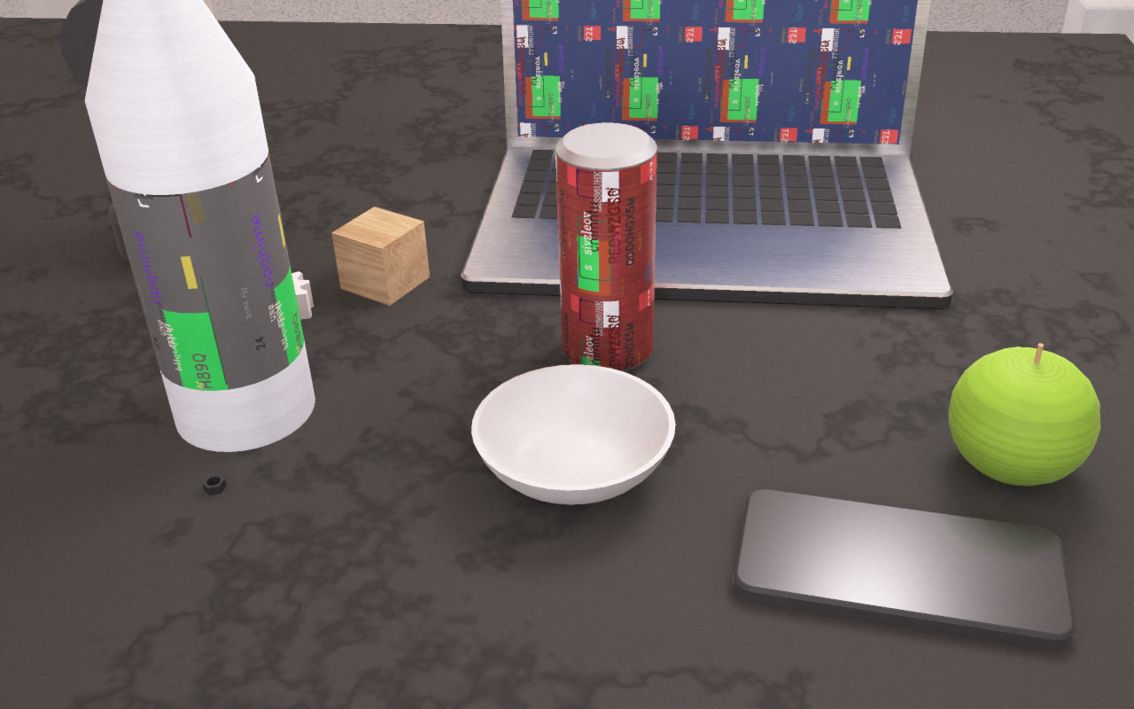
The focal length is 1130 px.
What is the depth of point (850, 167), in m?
0.833
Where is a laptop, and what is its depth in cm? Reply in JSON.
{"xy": [735, 146], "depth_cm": 86.3}
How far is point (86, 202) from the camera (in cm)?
84.8
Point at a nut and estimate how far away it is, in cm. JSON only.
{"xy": [214, 481], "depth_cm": 57.6}
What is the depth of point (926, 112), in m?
0.947
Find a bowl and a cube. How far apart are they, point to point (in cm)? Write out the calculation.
Bowl: at (573, 432), depth ~ 59.8 cm
Cube: at (381, 255), depth ~ 69.6 cm
Gap across the image ~ 15.6 cm
Depth gap = 69.6 - 59.8 = 9.8 cm
Distance = sqrt(gap across the image**2 + depth gap**2) = sqrt(15.6**2 + 9.8**2) = 18.4 cm
